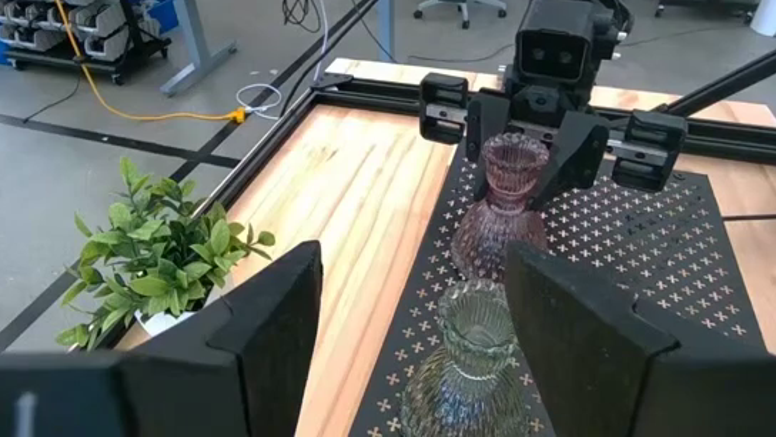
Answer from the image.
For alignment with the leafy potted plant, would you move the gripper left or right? left
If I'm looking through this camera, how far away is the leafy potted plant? 35.4 cm
